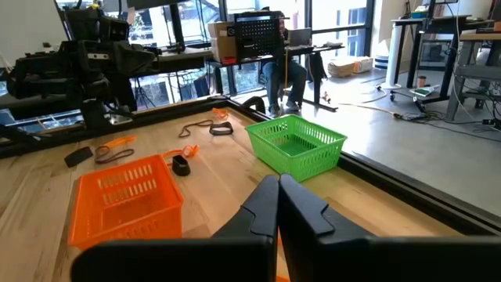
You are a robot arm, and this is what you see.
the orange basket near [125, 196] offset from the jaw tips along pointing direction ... 23 centimetres
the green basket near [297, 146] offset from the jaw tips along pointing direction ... 37 centimetres
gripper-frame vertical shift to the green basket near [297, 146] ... 13 centimetres down
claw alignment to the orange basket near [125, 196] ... 21 centimetres left, then 16 centimetres down
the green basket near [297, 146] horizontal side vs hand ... Right
